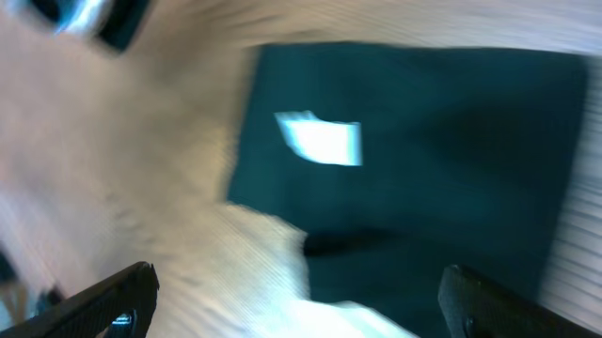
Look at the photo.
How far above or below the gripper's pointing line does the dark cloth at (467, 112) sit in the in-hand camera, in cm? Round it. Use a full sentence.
In the eye-in-hand camera, the up/down gap between the gripper's aim and the dark cloth at (467, 112) is 2 cm up.
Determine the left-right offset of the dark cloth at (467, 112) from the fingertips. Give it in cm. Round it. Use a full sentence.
The horizontal offset in the image from the tool tip to the dark cloth at (467, 112) is 11 cm right.
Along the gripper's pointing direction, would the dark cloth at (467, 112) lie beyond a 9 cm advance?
yes
